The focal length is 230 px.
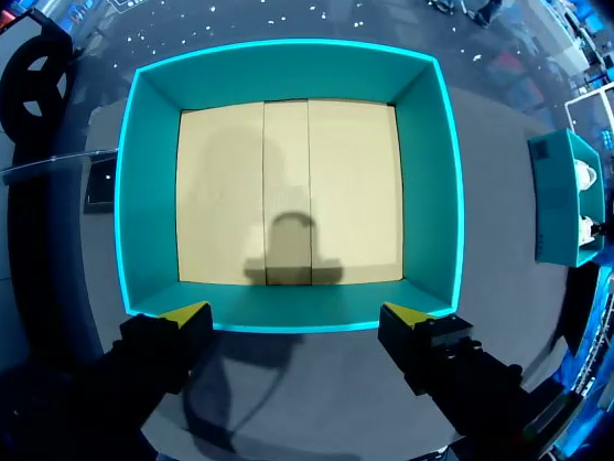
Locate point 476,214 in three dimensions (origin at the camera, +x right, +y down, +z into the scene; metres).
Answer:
(0.313, -0.027, 0.347)

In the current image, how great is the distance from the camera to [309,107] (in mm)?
321

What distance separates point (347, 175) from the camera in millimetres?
331

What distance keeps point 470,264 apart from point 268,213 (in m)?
0.367

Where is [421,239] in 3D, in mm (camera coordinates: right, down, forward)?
(153, 13, 287)

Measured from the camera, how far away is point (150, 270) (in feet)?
0.822

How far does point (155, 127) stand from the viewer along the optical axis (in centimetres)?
24.8

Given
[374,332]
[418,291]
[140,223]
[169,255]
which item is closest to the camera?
[140,223]

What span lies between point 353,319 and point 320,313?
36mm

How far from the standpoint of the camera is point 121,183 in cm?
19.3

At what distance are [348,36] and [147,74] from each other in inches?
13.69

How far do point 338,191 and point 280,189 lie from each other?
8.4cm

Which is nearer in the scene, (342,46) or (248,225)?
(342,46)

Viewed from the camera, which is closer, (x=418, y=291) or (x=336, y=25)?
(x=418, y=291)

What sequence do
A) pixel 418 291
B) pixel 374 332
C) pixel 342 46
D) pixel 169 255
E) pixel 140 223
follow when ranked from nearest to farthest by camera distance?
1. pixel 342 46
2. pixel 140 223
3. pixel 418 291
4. pixel 169 255
5. pixel 374 332

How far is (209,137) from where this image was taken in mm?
319

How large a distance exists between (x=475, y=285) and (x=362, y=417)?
0.352m

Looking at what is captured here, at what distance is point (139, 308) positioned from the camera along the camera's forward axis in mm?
202

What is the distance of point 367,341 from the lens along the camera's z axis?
1.149 ft

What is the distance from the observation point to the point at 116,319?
333 millimetres

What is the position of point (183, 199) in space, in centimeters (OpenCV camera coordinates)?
(-19.1, -4.8, 32.4)

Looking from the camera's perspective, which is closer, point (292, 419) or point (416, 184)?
point (416, 184)

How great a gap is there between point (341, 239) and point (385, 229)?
7.0 cm
